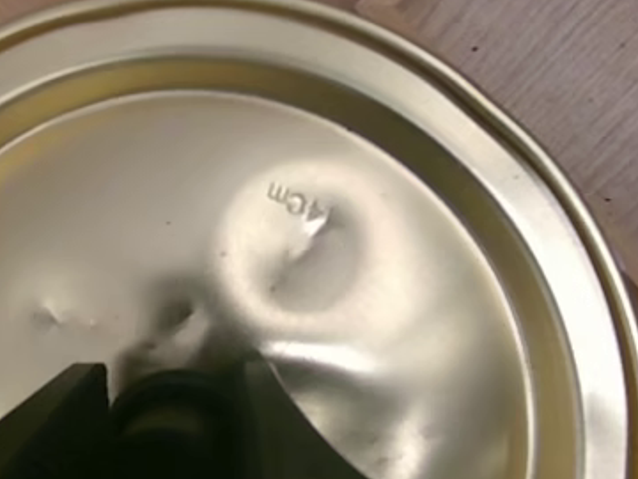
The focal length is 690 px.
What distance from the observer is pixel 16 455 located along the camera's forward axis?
8.6 cm

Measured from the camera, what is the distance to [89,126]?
5.19 inches

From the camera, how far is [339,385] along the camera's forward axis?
0.14 m

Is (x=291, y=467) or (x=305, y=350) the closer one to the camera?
(x=291, y=467)

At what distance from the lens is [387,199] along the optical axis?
0.448ft

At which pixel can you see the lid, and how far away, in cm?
(410, 329), 13.8 cm

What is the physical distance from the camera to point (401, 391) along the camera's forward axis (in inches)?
5.42

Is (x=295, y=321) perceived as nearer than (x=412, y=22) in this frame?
Yes

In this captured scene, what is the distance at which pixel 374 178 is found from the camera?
13.6 cm

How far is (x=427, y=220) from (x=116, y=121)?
0.06 metres

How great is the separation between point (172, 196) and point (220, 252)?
0.01m

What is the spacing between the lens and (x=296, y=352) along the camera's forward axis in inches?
5.35

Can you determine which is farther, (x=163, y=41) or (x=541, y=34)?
(x=541, y=34)

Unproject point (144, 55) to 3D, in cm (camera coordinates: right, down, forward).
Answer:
(-3.3, -3.5, 12.8)

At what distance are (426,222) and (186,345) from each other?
2.07 inches

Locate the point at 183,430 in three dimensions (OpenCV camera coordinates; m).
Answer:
(-0.023, 0.032, 0.114)

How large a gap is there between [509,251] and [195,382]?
6.5 centimetres

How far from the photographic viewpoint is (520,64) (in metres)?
0.21
